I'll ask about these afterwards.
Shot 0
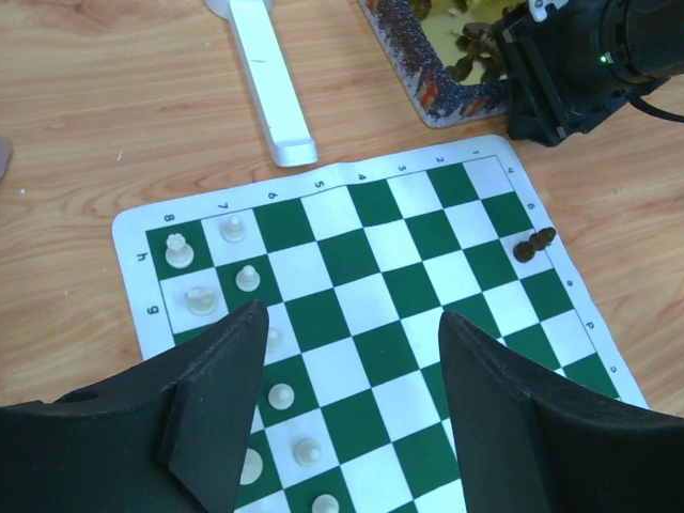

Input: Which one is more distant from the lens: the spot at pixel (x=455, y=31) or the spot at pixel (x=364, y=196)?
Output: spot at pixel (x=455, y=31)
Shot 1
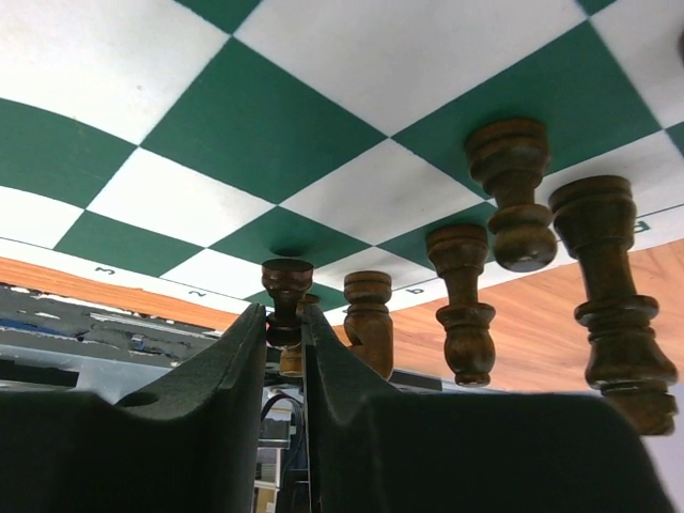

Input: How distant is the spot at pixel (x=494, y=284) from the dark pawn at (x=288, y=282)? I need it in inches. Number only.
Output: 3.1
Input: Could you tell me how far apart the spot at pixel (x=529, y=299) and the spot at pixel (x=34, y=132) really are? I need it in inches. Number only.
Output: 7.2
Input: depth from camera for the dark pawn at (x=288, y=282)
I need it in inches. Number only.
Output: 5.5
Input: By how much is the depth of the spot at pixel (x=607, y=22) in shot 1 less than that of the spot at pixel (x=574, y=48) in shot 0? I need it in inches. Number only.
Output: 8.7
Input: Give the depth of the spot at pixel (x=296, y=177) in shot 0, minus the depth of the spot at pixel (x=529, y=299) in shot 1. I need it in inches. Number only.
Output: 6.2
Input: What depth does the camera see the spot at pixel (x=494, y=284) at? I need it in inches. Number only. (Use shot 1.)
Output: 6.8
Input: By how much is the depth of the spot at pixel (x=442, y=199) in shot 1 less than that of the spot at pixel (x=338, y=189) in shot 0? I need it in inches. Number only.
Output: 9.5
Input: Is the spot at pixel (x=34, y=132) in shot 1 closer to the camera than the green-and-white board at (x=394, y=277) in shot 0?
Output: Yes.
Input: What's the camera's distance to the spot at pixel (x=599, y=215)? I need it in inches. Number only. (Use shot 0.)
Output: 16.2
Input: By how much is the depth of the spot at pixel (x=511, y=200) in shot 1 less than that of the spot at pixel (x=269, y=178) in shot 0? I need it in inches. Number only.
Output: 10.4
